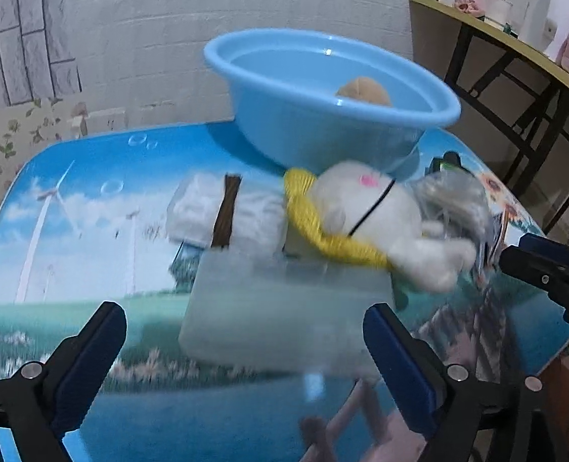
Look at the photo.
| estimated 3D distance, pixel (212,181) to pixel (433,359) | 17.5 cm |
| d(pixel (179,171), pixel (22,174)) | 17.8 cm |
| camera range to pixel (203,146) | 29.2 cm |
